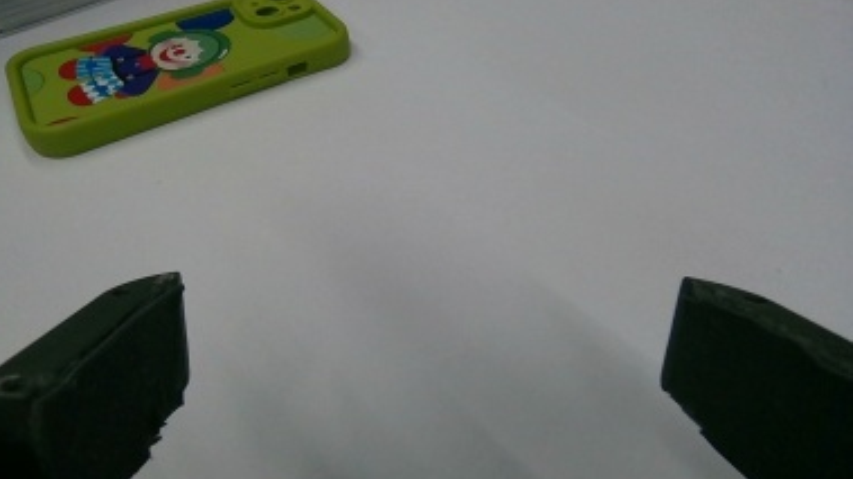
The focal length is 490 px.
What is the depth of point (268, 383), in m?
0.141
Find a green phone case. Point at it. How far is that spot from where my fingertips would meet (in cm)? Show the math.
Where the fingertips would meet: pixel (414, 280), depth ~ 11.2 cm
Green phone case: pixel (111, 82), depth ~ 21.8 cm
Forward = object depth - fingertip depth = 21.8 - 11.2 = 10.6 cm
Right of the fingertips ~ -12.8 cm
Down from the fingertips ~ -8.3 cm
Distance = sqrt(forward**2 + right**2 + down**2) = sqrt(10.6**2 + (-12.8)**2 + (-8.3)**2) = 18.6 cm
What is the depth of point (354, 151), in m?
0.203
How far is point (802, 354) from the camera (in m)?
0.064
